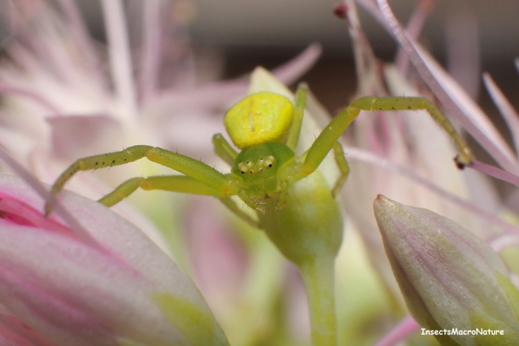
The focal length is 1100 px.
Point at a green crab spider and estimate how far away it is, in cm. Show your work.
Location: (272, 180)
Endpoints: (68, 167), (466, 163)
Apparent size = √((466 - 68)² + (167 - 163)²) = 398 px
True size ≈ 1.1 cm
Distance = focal length · true size / apparent size = 1100 · 1.1 / 398 = 3.0 cm
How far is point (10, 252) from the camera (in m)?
0.026
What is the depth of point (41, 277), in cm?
2.7
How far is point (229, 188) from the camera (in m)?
0.031
